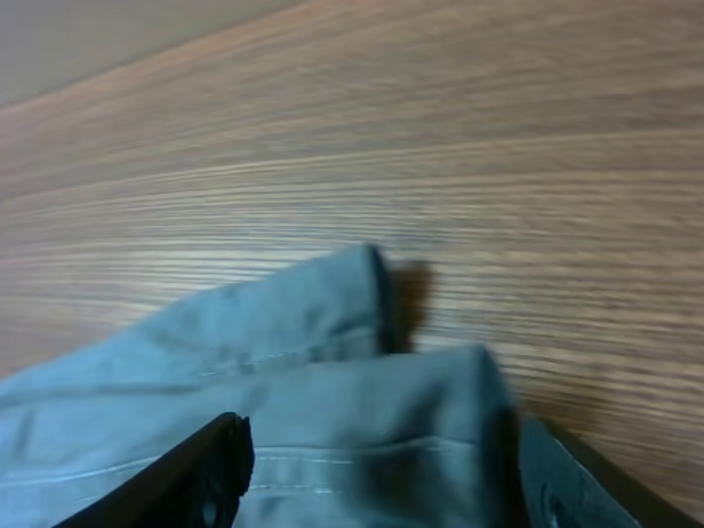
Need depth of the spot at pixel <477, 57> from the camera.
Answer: 169 mm, roughly.
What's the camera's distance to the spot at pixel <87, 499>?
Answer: Around 199 mm.
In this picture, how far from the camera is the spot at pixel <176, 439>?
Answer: It's 181 mm away.
